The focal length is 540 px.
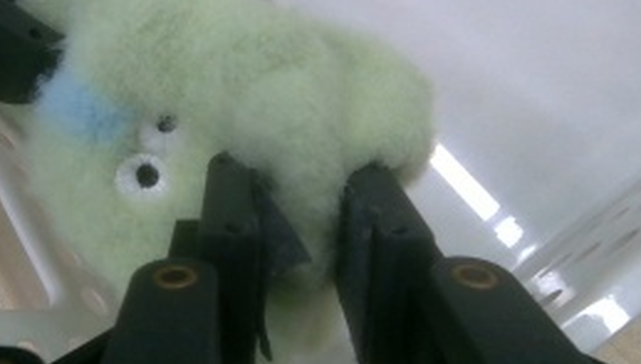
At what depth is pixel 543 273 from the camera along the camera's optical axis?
14.7 cm

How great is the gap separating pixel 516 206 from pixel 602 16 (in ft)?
0.215

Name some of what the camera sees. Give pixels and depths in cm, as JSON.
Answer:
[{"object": "plush toy", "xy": [214, 105], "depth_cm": 8.3}]

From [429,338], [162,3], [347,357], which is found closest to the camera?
[429,338]

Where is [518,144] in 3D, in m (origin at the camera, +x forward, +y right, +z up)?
(0.168, 0.057, 0.011)

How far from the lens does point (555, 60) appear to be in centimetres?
17.3

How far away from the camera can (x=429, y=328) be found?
0.068m

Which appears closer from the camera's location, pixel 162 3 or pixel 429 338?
pixel 429 338

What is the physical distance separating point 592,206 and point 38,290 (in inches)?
6.89

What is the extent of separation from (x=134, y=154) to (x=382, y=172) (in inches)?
1.57

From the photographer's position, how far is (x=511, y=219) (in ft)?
0.534

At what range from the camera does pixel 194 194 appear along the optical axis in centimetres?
8.5

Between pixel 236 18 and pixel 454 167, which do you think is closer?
pixel 236 18

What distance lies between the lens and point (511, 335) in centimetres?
5.9

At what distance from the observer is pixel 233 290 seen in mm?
69

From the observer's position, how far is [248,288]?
0.069 m

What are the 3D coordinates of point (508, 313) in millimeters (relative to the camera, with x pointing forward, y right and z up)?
(63, 20, -14)

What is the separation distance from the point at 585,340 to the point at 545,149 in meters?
0.100
